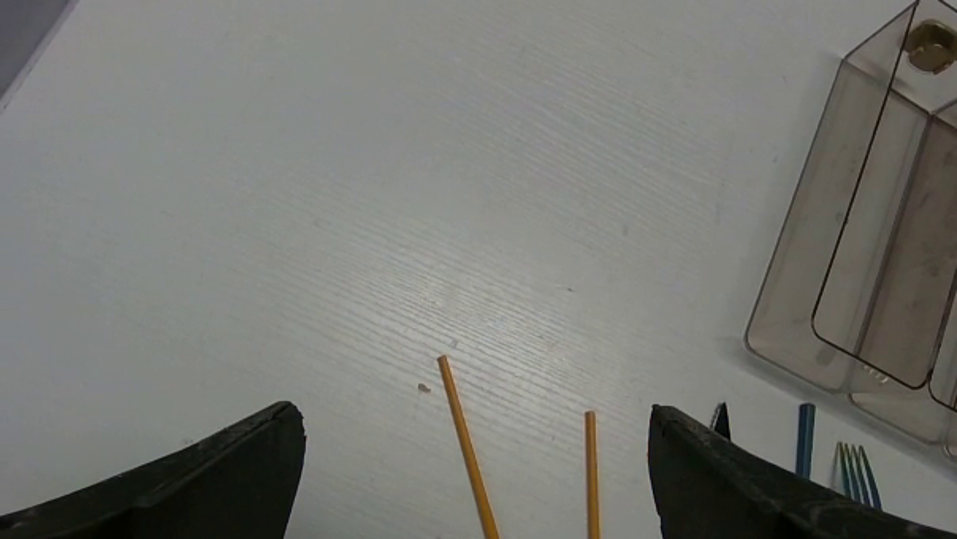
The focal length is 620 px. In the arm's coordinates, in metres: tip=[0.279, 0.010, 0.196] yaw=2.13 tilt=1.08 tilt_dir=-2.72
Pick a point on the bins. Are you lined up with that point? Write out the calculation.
Bins: at (793, 303)
Where the gripper would land, going straight down: (398, 440)
Error right in the image ≈ 0.243 m
Error up in the image ≈ 0.087 m
Image right, in the arm's axes = (cos(yaw), sin(yaw)) = (cos(2.13), sin(2.13)) = (-0.531, 0.848)
Image up, in the arm's axes = (-sin(yaw), cos(yaw)) = (-0.848, -0.531)
Move = error right × image right + error up × image up = 0.243 × (-0.531, 0.848) + 0.087 × (-0.848, -0.531) = (-0.203, 0.160) m
Target = tip + move = (0.279, 0.010) + (-0.203, 0.160) = (0.076, 0.170) m
Length of the move = √((-0.203)² + 0.160²) = 0.258 m
Lined up (within 0.02 m)? 0.258 ≥ 0.02, so no
